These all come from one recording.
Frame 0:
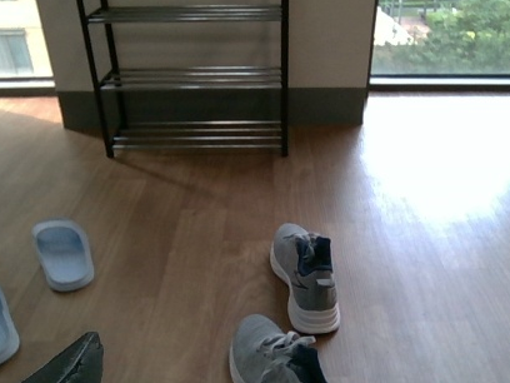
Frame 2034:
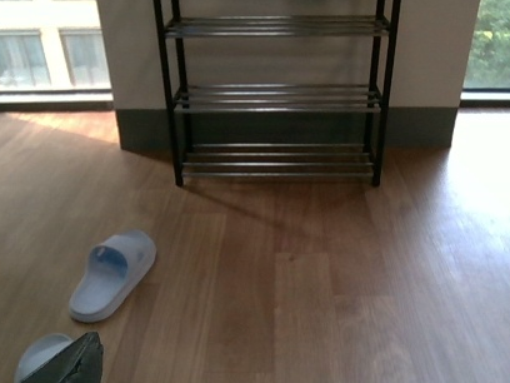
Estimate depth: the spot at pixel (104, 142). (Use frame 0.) 140.4 cm
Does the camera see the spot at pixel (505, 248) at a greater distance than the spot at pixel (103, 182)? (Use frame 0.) no
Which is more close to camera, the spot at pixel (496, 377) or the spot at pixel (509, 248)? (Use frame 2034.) the spot at pixel (496, 377)
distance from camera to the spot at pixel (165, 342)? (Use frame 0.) 76.1 cm
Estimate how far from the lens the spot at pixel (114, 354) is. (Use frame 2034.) 77.9 cm
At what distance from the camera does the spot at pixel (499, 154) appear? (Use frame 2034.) 141.9 cm
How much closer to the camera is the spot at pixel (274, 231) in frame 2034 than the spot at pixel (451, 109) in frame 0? 52.4 cm
